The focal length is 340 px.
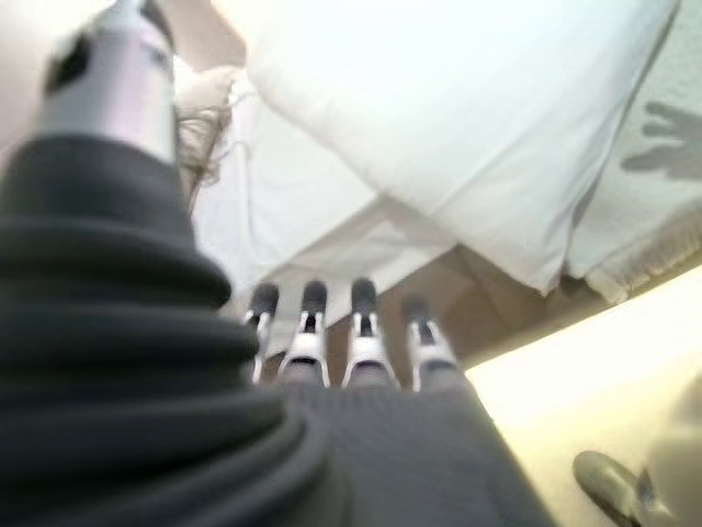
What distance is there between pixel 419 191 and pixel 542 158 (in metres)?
0.14

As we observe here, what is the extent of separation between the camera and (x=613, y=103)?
387 mm

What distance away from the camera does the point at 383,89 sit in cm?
55.1

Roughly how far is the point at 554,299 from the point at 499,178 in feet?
0.62

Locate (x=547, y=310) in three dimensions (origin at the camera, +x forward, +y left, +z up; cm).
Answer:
(47.6, -30.2, -9.5)

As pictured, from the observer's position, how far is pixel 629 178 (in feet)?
1.36

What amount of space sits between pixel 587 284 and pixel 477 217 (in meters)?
0.17

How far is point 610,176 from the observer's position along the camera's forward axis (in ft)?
1.39

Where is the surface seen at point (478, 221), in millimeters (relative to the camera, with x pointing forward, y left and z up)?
(437, -193, 25)

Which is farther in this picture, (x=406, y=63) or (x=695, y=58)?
(x=406, y=63)

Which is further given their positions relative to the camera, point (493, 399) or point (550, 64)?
point (493, 399)

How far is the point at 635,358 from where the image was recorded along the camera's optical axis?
0.55 metres

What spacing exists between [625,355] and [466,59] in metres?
0.52

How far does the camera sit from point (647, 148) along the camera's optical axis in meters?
0.41

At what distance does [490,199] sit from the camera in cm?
42.5

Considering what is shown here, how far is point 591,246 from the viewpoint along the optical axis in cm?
42.8

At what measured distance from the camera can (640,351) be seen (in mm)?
547

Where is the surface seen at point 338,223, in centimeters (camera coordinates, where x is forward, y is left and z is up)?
(57.8, -2.1, 3.0)

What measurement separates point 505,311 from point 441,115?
11.41 inches

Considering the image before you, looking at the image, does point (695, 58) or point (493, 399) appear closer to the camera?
point (695, 58)

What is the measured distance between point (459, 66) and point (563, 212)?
23.7 centimetres
